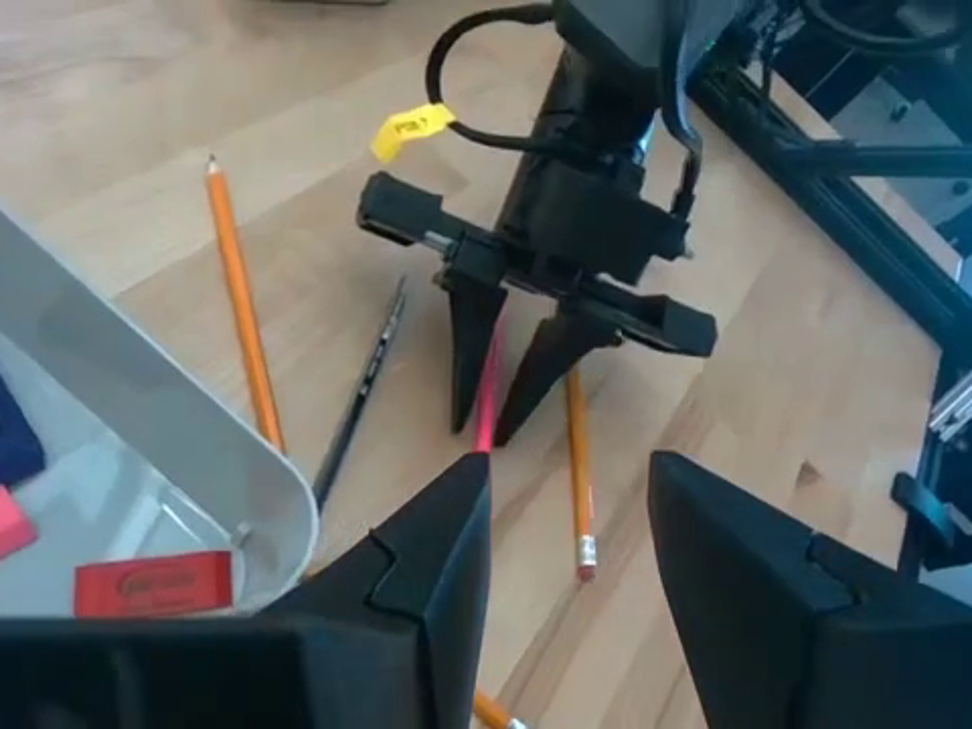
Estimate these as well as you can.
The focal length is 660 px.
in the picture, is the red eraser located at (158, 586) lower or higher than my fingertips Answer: lower
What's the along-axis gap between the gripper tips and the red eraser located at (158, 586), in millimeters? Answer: ~95mm
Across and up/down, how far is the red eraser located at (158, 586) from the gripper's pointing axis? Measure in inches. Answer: 5.4in to the left, 3.8in down
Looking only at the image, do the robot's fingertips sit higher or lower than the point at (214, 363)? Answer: lower
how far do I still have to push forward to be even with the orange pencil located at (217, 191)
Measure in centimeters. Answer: ~23.1cm
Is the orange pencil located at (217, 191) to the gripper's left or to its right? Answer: left
